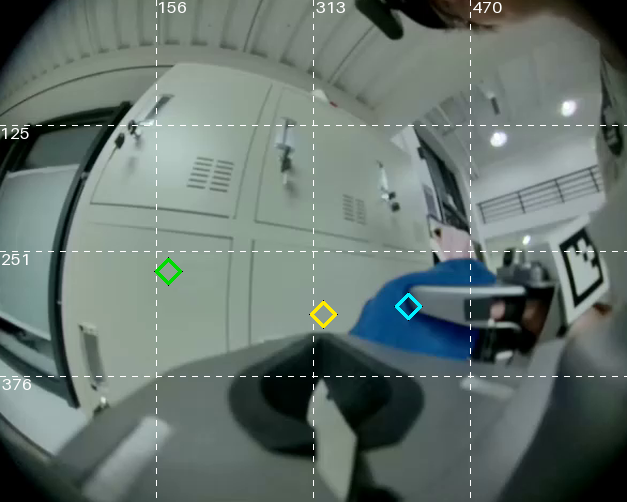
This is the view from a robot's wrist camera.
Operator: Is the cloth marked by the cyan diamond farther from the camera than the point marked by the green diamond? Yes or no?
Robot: no
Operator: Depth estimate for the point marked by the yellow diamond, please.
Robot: 0.267m
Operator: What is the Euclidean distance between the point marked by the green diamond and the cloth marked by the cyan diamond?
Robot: 0.290m
